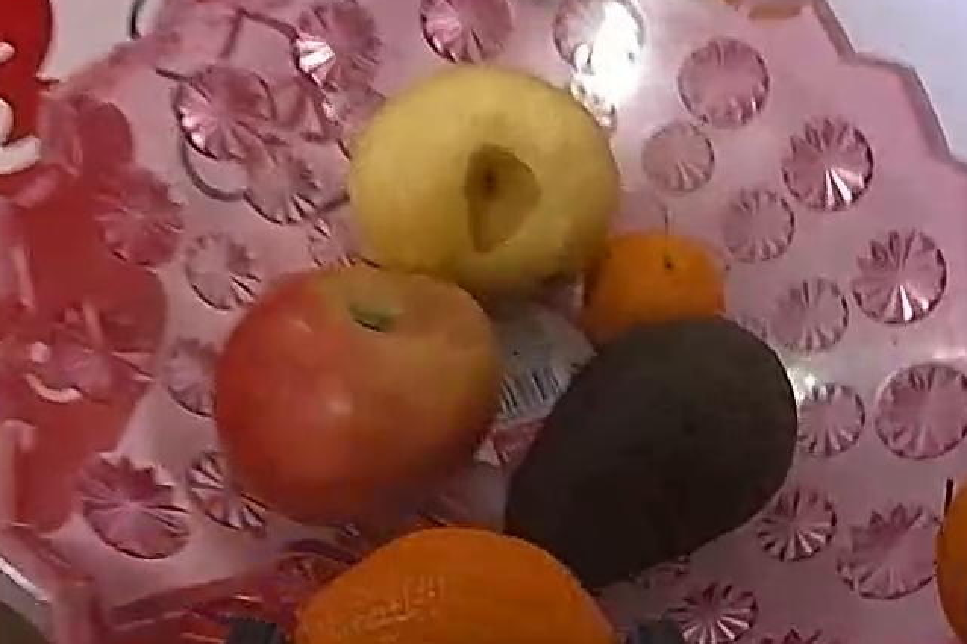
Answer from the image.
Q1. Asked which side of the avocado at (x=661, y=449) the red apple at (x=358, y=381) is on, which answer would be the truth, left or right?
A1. left

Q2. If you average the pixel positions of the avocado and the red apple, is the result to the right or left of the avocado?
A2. left

